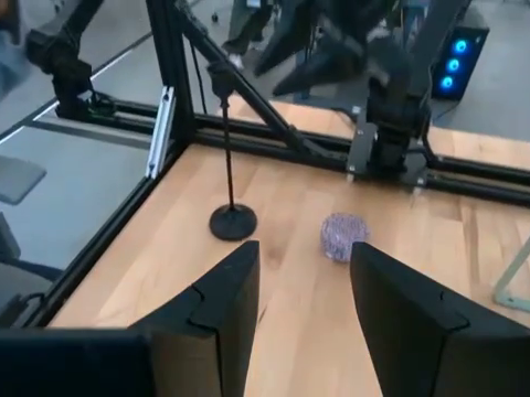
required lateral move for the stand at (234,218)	left
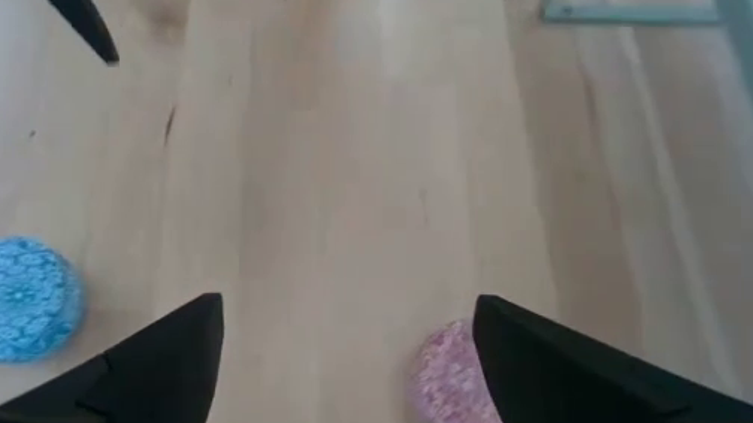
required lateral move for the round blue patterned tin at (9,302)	left
